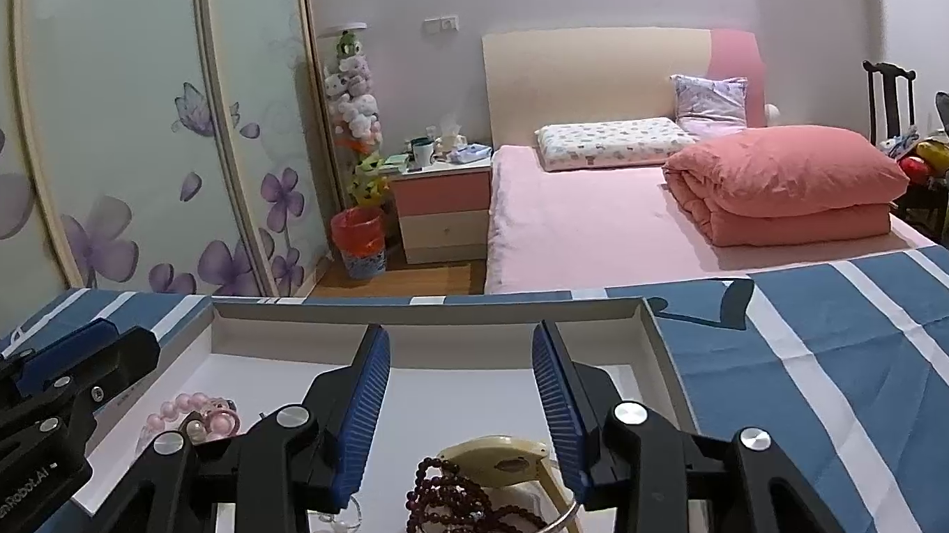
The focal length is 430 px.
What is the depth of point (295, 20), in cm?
185.2
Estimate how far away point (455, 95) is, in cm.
205.6
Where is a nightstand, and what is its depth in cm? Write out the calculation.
Location: (445, 198)
Edges: (440, 162), (446, 261)
Apparent size = √((446 - 440)² + (261 - 162)²) = 99 px
Actual size ≈ 46.0 cm
Distance from the camera = focal length × actual size / apparent size = 430 × 46.0 / 99 = 199.8 cm
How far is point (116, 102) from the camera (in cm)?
85.6
